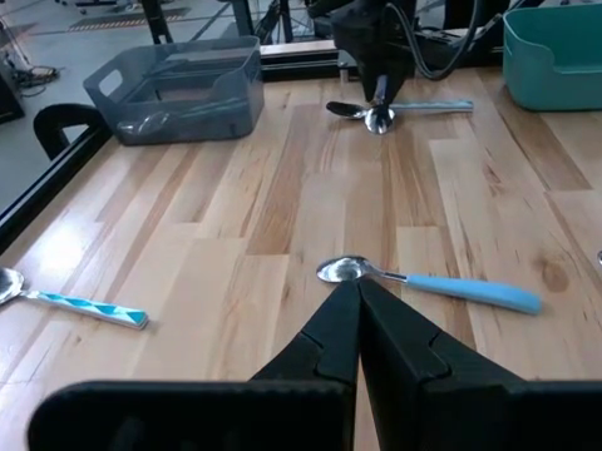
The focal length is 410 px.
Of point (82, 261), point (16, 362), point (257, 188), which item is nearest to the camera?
point (16, 362)

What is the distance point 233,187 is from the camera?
0.43 metres

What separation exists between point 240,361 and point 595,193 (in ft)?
1.08

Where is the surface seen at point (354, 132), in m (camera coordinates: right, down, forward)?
(0.064, -0.111, 0.482)

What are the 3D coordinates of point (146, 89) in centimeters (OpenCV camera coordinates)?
(-22.7, -20.0, 61.1)

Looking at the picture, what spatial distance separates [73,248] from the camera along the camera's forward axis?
0.39 metres

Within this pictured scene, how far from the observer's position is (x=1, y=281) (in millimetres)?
347

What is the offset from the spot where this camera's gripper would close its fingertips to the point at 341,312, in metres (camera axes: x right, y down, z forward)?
(-0.008, -0.002, -0.026)

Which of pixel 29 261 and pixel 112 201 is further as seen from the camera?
pixel 112 201

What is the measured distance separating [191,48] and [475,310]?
0.54m

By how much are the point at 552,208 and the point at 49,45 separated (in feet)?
17.04

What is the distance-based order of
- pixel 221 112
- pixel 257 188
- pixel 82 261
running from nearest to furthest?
pixel 82 261 → pixel 257 188 → pixel 221 112

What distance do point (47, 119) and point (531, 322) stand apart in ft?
1.97

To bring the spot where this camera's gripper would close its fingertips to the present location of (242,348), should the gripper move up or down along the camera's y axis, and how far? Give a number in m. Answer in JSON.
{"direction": "down", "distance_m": 0.063}

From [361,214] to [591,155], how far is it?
238 millimetres

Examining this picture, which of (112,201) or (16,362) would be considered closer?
(16,362)

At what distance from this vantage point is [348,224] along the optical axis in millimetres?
356

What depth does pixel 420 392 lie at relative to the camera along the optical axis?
59mm

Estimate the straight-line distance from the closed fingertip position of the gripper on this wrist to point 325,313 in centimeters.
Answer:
2.9

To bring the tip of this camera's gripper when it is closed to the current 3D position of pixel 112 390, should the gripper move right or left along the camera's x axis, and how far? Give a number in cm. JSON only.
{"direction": "left", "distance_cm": 3.2}

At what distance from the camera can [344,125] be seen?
49.6 centimetres

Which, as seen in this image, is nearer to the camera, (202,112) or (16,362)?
(16,362)

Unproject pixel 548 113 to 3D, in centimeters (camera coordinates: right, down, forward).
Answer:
(28.6, -13.0, 45.2)

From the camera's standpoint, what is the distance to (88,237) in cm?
39.7

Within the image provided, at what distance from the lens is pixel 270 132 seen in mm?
511

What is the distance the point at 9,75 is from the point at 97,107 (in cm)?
339.6

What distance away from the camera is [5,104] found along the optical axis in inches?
121.79
